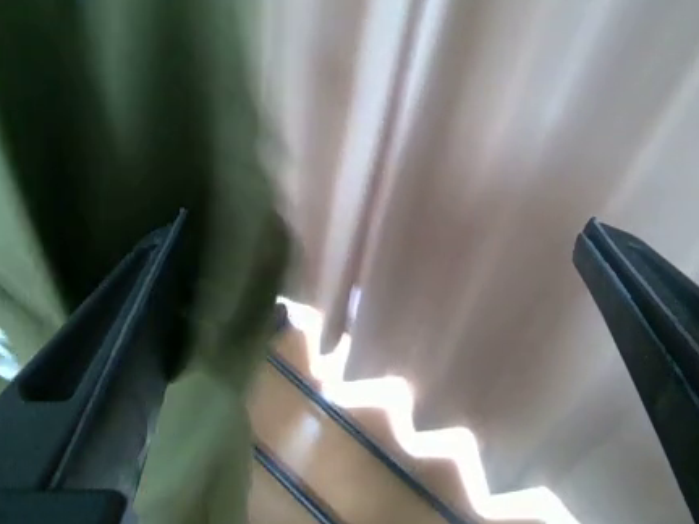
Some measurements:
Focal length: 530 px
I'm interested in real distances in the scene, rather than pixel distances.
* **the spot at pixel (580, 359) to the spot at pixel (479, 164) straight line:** 28.5 cm
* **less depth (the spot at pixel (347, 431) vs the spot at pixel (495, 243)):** the spot at pixel (495, 243)
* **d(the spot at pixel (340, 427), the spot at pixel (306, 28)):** 71.3 cm
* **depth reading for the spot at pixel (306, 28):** 61.4 cm
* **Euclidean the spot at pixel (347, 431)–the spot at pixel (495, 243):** 52.0 cm
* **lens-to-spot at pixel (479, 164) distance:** 62.1 cm
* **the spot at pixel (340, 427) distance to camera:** 100.8 cm
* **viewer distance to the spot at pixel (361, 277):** 89.6 cm
